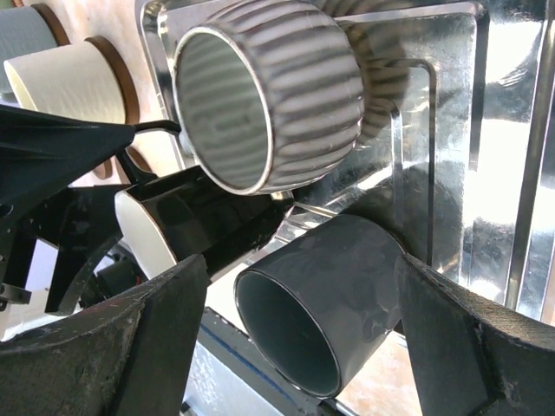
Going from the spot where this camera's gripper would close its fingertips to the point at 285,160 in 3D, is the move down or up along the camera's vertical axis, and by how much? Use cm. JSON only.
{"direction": "up", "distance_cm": 4.3}

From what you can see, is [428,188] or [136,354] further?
[428,188]

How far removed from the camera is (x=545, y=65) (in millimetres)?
141

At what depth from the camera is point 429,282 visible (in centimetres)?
10.8

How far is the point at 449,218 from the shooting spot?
206 millimetres

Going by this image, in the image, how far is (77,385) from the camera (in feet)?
0.219

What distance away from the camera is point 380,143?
219mm

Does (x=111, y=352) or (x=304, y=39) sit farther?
(x=304, y=39)

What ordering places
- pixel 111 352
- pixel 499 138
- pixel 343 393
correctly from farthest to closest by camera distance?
1. pixel 343 393
2. pixel 499 138
3. pixel 111 352

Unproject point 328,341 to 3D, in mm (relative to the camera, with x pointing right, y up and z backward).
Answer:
(26, -68, -188)

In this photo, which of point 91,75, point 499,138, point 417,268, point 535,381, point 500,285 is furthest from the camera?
point 91,75

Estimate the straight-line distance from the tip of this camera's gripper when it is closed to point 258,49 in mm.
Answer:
91

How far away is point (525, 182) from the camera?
0.164 metres

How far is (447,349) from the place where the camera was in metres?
0.093

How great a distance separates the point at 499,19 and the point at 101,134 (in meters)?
0.218

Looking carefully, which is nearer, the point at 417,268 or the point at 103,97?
the point at 417,268

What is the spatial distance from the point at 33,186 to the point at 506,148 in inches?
9.72

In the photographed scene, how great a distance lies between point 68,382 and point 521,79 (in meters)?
0.183

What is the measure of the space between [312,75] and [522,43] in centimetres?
8.8

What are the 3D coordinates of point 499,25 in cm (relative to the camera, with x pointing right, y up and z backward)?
(9.3, 7.7, -14.9)

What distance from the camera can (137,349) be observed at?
89 millimetres

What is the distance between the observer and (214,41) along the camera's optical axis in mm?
187

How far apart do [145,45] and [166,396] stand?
0.336m

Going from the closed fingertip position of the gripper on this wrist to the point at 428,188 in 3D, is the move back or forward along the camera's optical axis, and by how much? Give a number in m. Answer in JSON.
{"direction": "forward", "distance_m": 0.059}

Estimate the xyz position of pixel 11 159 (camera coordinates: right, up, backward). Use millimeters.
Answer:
(-151, 28, -226)

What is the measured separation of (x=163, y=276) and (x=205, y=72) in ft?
0.450

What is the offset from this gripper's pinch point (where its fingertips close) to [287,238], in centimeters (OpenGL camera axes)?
(0.0, -0.6, -18.7)
